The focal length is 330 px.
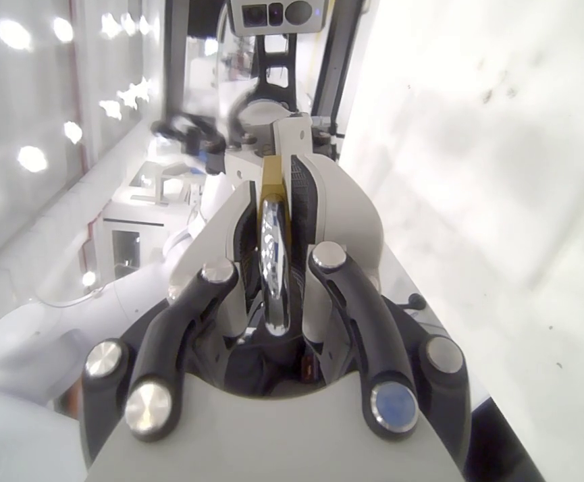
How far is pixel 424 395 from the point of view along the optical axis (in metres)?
0.07

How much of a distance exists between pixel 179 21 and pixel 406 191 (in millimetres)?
1146

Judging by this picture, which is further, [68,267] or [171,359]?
[68,267]

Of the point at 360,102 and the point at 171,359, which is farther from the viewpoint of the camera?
the point at 360,102

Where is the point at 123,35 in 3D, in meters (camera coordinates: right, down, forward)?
(-2.703, -3.257, 4.613)

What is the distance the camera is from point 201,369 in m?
0.08

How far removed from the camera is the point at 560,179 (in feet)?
0.65

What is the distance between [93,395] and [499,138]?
11.46 inches

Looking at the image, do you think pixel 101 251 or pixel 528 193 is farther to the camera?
pixel 101 251

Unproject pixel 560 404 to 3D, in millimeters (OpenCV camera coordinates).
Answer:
(161, 98, 202)

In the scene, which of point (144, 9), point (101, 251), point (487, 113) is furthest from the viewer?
point (101, 251)

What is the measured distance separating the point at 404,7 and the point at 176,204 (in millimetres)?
5571

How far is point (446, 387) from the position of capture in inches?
2.86

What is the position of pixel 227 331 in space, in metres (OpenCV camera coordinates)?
(-0.017, 0.024, 0.090)

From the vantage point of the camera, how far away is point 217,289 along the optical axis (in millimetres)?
86

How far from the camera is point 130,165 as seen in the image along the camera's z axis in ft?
17.90

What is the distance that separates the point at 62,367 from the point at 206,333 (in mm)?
522

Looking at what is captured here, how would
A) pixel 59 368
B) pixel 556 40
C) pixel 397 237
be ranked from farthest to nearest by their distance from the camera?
pixel 59 368 > pixel 397 237 > pixel 556 40

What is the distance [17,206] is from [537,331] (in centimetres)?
592.4

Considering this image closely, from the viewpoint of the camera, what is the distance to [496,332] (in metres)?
0.25

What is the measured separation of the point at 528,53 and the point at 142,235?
6039mm

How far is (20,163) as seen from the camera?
13.776ft

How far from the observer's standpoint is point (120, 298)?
50.0 cm
